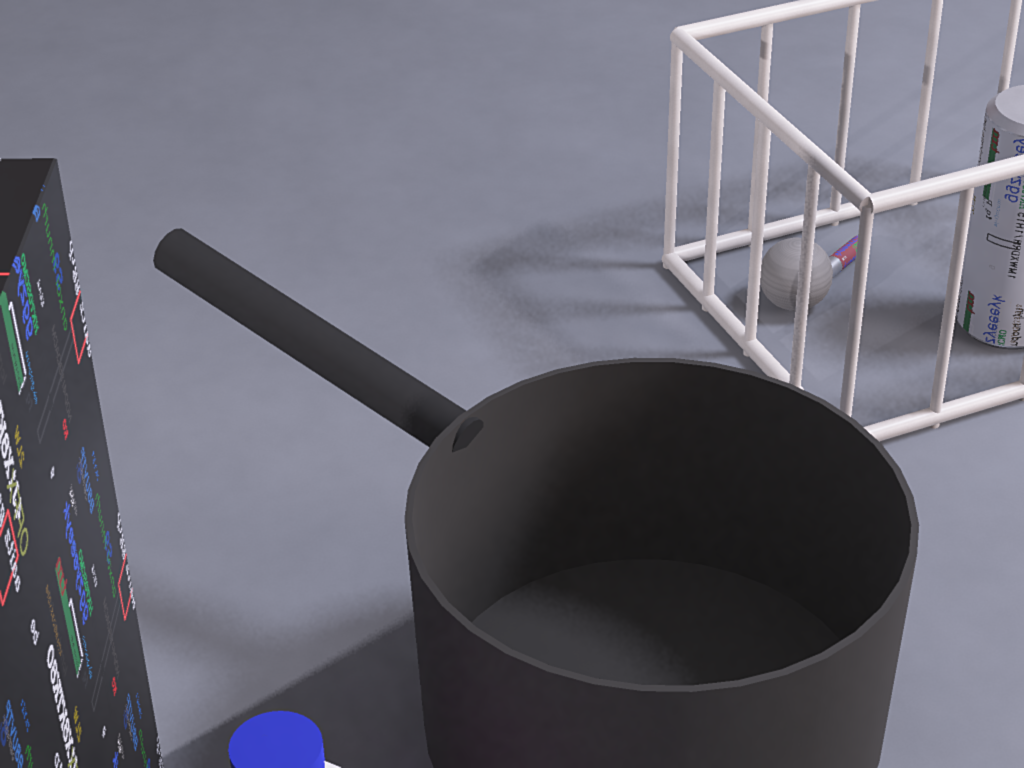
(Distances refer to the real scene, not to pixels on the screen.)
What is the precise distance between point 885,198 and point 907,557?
0.667ft

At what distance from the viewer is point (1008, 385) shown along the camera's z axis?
3.292 feet

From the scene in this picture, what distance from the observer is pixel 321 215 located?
1.17 meters

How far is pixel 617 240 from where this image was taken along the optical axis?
3.734 ft

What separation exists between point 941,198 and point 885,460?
1.370ft

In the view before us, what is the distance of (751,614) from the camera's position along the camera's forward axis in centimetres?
88.0

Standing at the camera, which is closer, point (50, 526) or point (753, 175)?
point (50, 526)

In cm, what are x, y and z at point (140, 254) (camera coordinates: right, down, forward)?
(-21.4, -7.5, 113.3)

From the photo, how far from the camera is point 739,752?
0.71 metres

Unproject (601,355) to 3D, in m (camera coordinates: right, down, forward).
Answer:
(0.048, -0.015, 1.047)

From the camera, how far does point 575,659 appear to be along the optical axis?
0.86 m

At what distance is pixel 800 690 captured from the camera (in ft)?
2.31

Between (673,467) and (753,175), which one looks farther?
(753,175)

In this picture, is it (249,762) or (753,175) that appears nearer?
(249,762)

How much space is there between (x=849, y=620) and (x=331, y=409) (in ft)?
0.99

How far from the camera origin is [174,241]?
87.6cm

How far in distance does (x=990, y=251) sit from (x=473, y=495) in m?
0.34

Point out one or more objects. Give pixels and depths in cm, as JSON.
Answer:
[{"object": "pot", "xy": [628, 554], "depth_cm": 90.9}]
